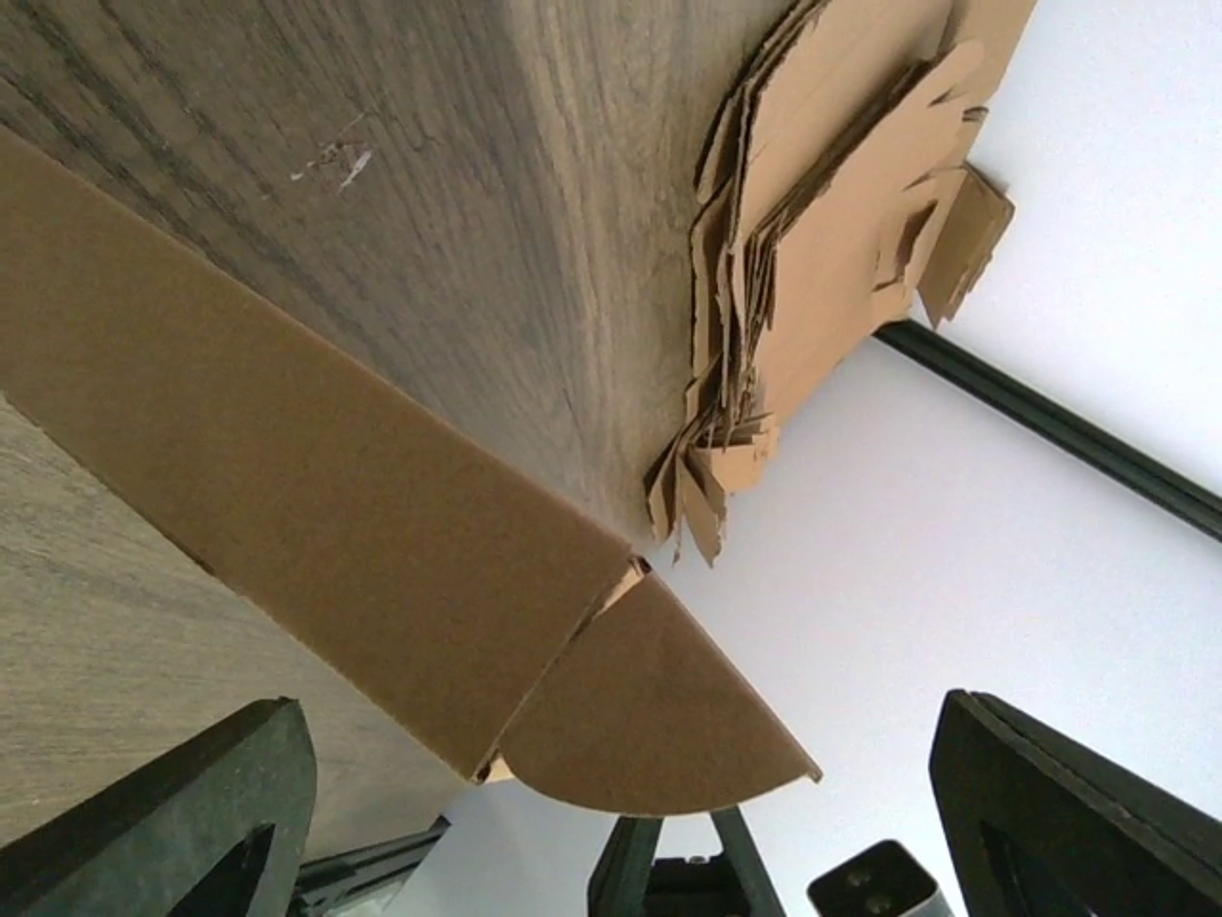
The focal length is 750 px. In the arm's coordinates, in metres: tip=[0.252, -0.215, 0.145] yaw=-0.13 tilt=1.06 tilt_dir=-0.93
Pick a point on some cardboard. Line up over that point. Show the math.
Cardboard: pixel (440, 577)
Going straight down, the gripper lands at: (12, 225)
Error right in the image ≈ 0.000 m
Error up in the image ≈ 0.015 m (measured parallel to the ground, though from here the point appears below the landing spot)
Image right, in the arm's axes = (cos(yaw), sin(yaw)) = (cos(-0.13), sin(-0.13)) = (0.992, -0.130)
Image up, in the arm's axes = (-sin(yaw), cos(yaw)) = (0.130, 0.992)
Move = error right × image right + error up × image up = 0.000 × (0.992, -0.130) + 0.015 × (0.130, 0.992) = (0.002, 0.015) m
Goal = tip + move = (0.252, -0.215) + (0.002, 0.015) = (0.254, -0.200) m
Distance to move = √(0.002² + 0.015²) = 0.015 m
Already lined up (within 0.02 m)? 0.015 < 0.02, so yes
